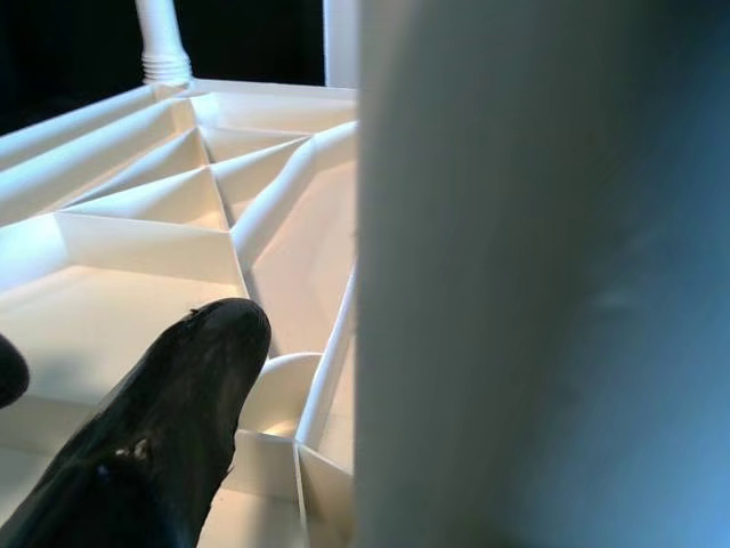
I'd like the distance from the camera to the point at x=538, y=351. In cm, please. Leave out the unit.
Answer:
6.4
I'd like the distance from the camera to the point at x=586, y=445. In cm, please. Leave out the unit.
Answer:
6.7
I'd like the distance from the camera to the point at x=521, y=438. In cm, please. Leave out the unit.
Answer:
6.8
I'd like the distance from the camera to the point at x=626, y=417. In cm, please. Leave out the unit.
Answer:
6.6
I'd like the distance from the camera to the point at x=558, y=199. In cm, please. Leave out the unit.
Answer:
6.1
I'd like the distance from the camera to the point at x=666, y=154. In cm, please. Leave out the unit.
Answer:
6.0
